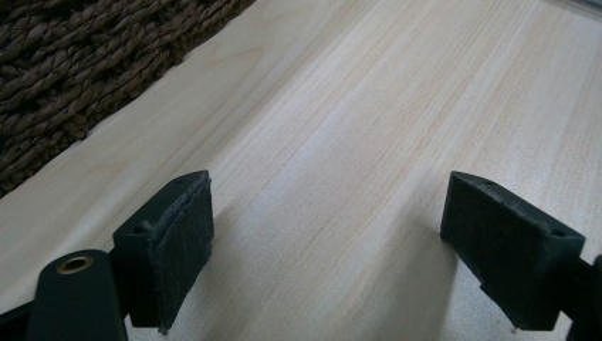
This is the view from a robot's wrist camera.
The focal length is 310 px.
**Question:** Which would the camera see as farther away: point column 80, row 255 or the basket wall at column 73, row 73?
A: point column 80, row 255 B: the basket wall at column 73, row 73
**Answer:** B

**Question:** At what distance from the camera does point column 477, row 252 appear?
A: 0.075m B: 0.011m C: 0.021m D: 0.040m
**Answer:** A

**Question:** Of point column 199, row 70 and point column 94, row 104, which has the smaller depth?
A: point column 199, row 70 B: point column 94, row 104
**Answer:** B

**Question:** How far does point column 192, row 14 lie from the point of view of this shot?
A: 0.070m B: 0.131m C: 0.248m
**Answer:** B

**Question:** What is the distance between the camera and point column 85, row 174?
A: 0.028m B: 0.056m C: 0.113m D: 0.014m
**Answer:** C

